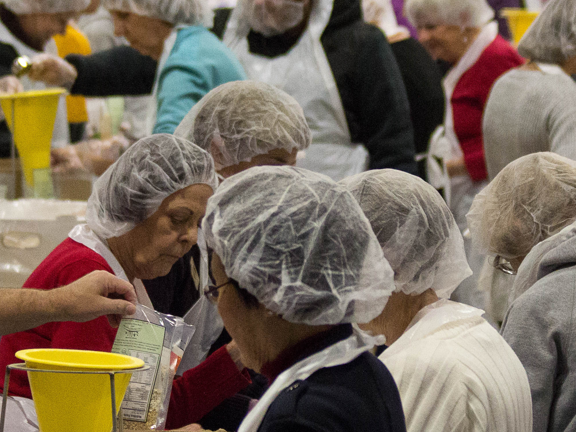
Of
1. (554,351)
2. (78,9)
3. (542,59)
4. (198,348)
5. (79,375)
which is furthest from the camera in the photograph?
(78,9)

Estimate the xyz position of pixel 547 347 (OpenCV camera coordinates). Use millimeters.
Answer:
(455, 230, 5119)

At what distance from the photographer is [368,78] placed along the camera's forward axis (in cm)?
924

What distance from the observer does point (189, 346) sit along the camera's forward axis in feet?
21.7

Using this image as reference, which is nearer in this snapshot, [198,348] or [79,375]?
[79,375]

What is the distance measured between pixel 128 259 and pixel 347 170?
11.0 ft

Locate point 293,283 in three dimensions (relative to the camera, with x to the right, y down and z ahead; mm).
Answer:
(7, 86, 3740)

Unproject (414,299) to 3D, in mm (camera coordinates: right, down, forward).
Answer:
(209, 137, 4810)

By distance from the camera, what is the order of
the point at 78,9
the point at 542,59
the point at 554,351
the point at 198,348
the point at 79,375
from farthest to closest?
the point at 78,9
the point at 542,59
the point at 198,348
the point at 554,351
the point at 79,375

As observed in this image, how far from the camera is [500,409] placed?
4.48m

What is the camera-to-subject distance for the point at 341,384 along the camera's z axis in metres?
3.65

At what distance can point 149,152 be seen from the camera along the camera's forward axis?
5.81 meters

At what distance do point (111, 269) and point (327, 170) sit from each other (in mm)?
3512

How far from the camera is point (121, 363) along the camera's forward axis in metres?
4.33

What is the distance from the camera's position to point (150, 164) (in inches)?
228

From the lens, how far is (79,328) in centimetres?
554

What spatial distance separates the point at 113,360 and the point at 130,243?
1.58m

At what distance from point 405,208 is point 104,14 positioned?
8581 millimetres

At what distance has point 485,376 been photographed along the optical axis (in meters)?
4.47

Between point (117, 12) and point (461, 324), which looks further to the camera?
point (117, 12)

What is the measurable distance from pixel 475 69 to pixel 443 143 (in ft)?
0.96

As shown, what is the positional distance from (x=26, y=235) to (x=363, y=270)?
471cm
